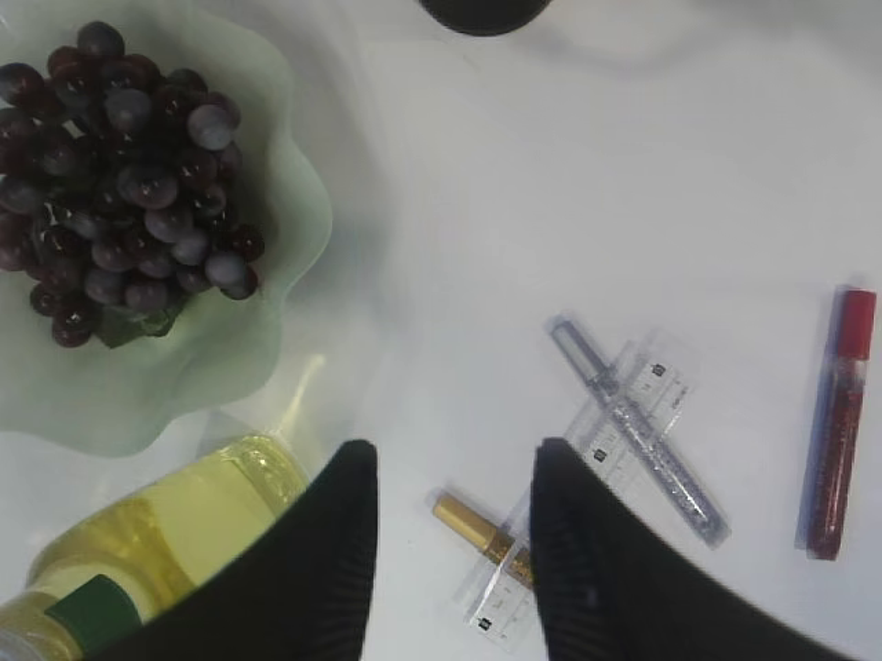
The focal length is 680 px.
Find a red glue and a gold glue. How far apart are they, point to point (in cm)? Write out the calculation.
Red glue: pixel (835, 422), depth ≈ 32.3 cm
Gold glue: pixel (483, 530), depth ≈ 33.8 cm
Difference across the image ≈ 17.5 cm
Depth difference = 33.8 − 32.3 = 1.5 cm
Distance = √(difference across the image² + depth difference²) = √(17.5² + 1.5²) = 17.6 cm
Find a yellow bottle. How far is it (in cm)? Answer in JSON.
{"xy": [166, 530], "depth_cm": 23.6}
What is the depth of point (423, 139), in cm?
35.1
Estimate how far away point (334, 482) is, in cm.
10.1
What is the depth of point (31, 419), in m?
0.312
